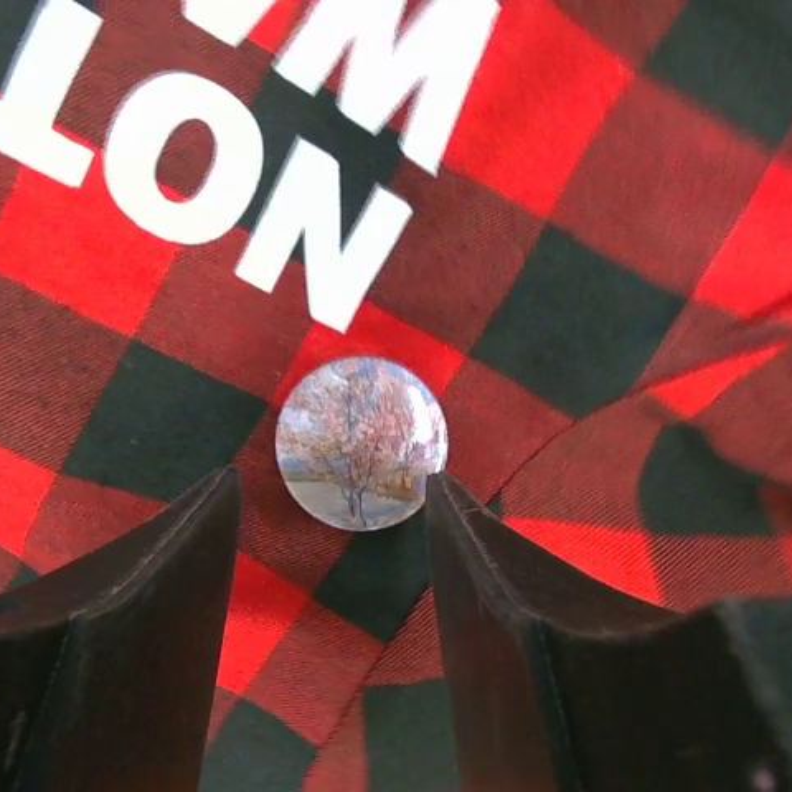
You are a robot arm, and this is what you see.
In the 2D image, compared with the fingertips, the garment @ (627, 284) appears higher.
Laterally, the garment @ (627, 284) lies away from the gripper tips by 0.070 m to the right.
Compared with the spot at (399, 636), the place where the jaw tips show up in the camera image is higher.
